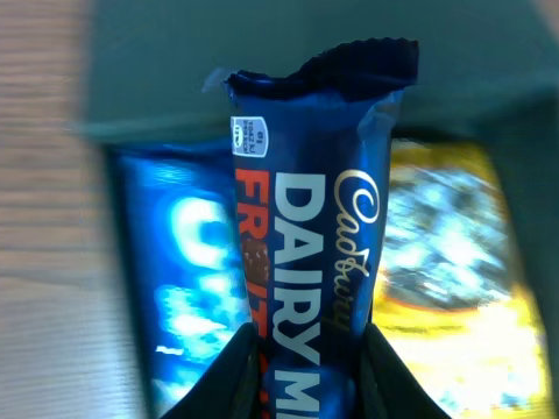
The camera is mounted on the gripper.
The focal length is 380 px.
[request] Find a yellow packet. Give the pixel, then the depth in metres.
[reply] <454, 268>, 0.17 metres
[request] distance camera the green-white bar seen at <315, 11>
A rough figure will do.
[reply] I don't see a green-white bar.
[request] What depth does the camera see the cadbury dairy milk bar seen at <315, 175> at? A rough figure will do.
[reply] Around 0.07 metres.
